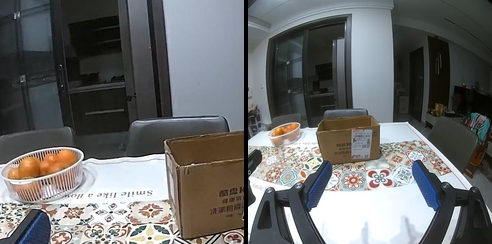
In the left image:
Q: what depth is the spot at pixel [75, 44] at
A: 3.722 m.
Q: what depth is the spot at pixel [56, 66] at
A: 1.759 m.
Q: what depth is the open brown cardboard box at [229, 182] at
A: 0.381 m.
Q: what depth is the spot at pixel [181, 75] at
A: 1.566 m.
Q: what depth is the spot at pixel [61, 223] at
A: 0.523 m.
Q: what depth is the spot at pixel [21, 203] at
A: 0.628 m.
